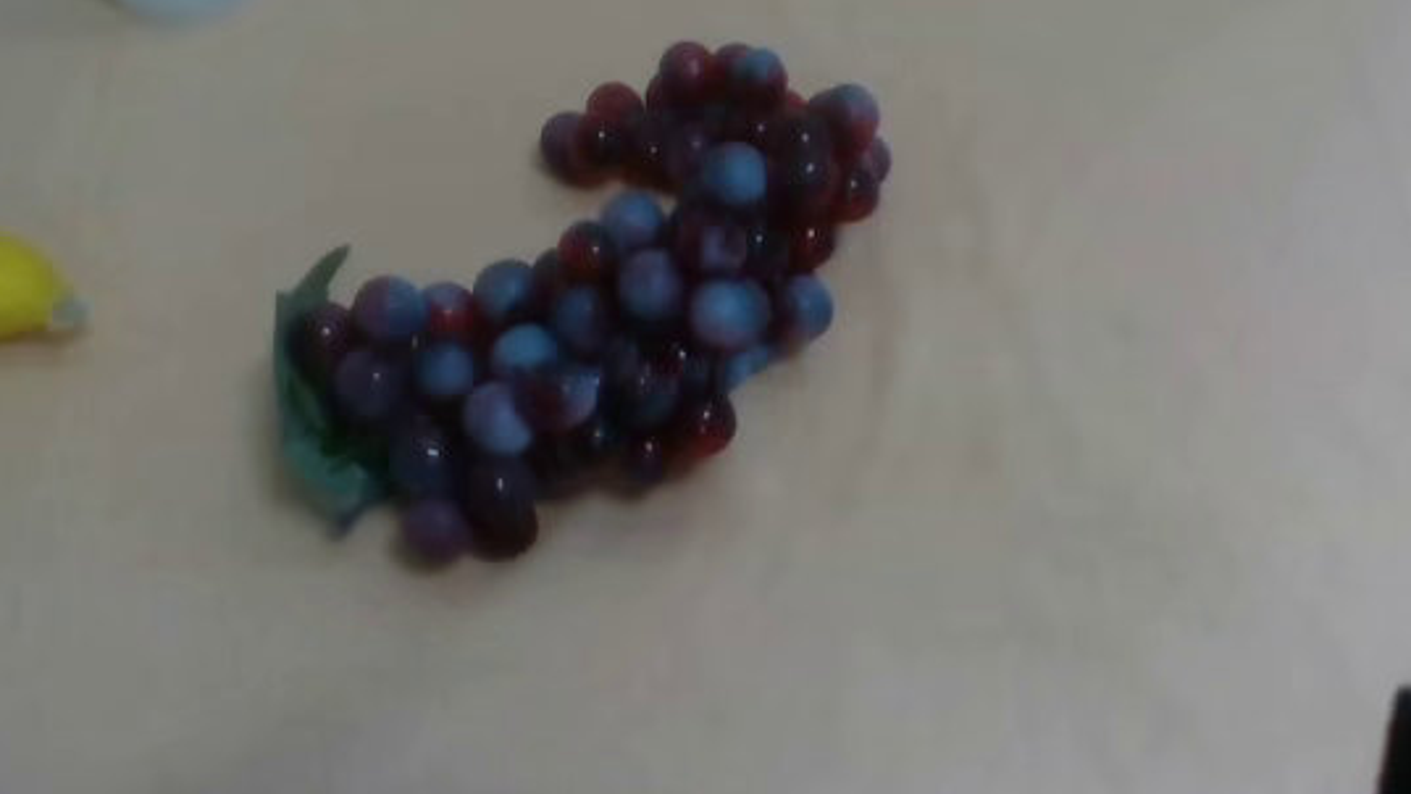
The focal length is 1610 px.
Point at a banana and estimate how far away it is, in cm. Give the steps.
Pixel: (9, 293)
Edge pixels: (26, 243), (26, 340)
Size in pixels = 340 - 243 = 97 px
Real size ~ 2.8 cm
Depth = focal length * real size / size in pixels = 1610 * 2.8 / 97 = 46.5 cm
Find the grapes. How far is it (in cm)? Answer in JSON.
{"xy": [587, 345], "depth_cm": 41.3}
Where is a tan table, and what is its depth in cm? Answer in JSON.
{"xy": [1178, 408], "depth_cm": 44.5}
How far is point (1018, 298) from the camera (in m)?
0.471
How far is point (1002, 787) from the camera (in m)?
0.385
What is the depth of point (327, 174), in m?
0.515
